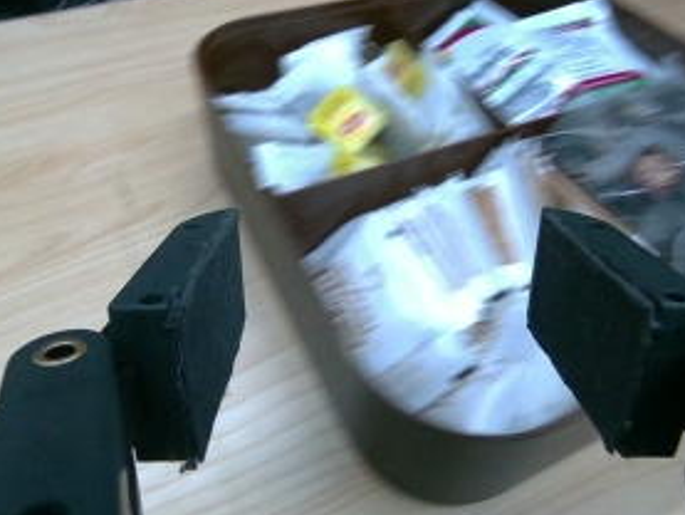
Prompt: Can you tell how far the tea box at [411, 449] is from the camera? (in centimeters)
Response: 16.1 cm

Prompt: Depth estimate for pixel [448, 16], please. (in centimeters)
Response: 33.5 cm

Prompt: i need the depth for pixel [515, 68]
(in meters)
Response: 0.290 m

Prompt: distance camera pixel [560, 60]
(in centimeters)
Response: 29.3 cm

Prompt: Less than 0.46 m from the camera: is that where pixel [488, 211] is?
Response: yes

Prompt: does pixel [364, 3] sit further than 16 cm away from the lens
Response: yes

